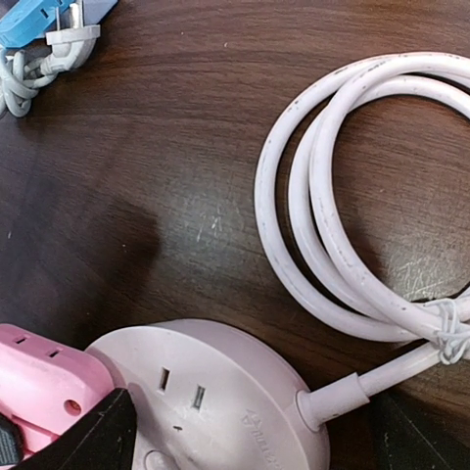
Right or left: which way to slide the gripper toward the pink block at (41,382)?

left

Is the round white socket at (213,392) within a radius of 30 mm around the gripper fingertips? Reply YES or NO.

YES

